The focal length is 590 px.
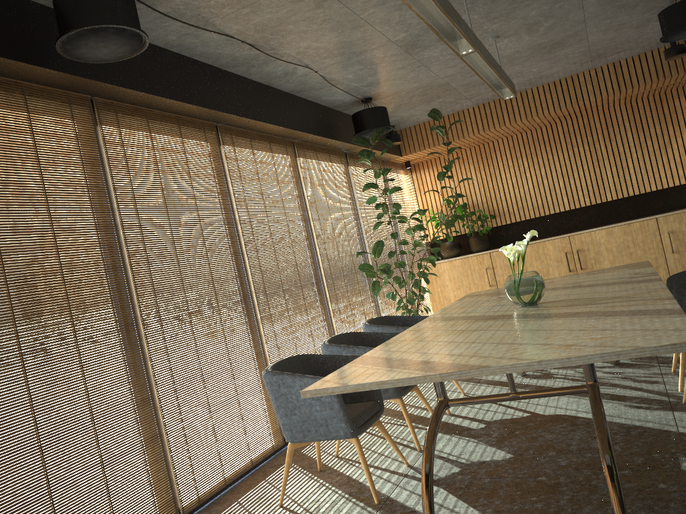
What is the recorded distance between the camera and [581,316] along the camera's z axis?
11.3ft

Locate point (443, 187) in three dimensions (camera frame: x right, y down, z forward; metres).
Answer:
(1.31, -0.91, 7.72)

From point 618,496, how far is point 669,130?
26.2ft

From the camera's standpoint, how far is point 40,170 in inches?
146

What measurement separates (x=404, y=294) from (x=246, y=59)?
4.85 metres

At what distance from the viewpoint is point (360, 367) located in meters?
3.35

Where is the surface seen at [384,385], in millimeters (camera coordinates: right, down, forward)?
(201, 615, 2847)

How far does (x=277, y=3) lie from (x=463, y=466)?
3.55m

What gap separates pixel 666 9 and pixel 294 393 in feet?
17.2

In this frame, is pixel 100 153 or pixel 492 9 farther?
pixel 492 9

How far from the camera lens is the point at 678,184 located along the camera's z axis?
903 cm

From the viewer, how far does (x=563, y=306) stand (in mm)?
4010

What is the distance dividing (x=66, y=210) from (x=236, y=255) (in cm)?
178

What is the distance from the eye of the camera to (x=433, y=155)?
10242 millimetres

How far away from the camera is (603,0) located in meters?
5.76

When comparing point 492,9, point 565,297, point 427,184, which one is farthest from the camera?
point 427,184

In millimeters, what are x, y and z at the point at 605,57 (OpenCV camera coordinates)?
(3489, -2660, 7903)

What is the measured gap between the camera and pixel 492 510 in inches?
130

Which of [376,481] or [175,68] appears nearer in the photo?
[376,481]

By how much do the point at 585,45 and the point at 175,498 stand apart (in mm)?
6593

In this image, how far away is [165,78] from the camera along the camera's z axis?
460cm

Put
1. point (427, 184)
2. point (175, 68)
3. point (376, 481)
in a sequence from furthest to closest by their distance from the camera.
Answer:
1. point (427, 184)
2. point (175, 68)
3. point (376, 481)
